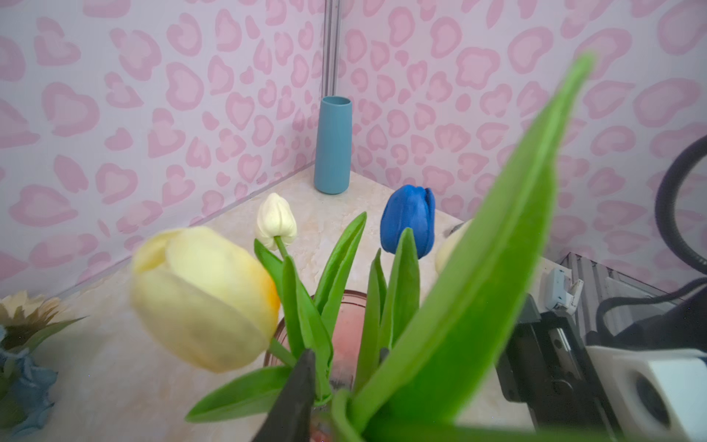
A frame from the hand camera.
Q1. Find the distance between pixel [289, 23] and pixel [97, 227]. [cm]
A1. 54.5 cm

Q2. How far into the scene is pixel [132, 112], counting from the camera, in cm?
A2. 39.8 cm

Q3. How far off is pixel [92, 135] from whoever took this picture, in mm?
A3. 369 mm

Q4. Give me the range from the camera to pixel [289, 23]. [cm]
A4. 56.8 cm

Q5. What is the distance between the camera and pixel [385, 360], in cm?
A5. 7.9 cm

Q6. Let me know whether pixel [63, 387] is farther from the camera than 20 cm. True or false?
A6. true

